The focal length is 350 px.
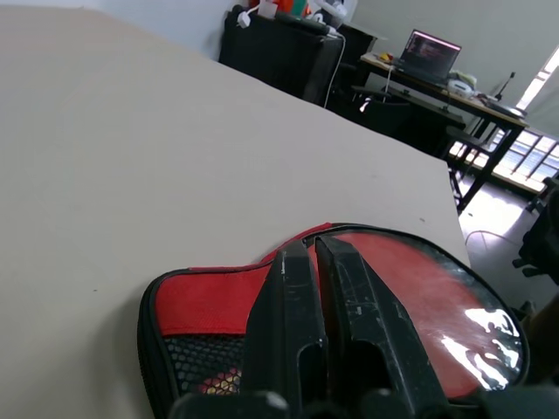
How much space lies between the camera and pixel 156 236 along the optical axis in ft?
0.785

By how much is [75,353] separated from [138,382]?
33mm

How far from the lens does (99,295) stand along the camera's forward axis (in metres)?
0.186

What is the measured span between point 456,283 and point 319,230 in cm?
12.0

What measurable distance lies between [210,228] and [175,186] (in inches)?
2.21

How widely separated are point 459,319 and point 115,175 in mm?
284

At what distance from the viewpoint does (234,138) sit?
41.2 cm

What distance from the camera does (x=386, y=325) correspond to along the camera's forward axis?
0.207 feet

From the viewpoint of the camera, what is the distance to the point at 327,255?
83 mm

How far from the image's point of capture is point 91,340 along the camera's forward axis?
16.5cm

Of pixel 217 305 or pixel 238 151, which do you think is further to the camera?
pixel 238 151

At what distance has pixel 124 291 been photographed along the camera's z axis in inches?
7.63

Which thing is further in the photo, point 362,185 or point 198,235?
point 362,185

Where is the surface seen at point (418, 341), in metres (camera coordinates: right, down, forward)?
(0.025, 0.023, 0.062)

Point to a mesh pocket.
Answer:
[199, 374]

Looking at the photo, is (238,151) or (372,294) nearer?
(372,294)

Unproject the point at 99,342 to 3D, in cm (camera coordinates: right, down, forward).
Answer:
(-8.8, 6.2, 16.6)

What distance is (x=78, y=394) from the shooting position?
0.145 meters
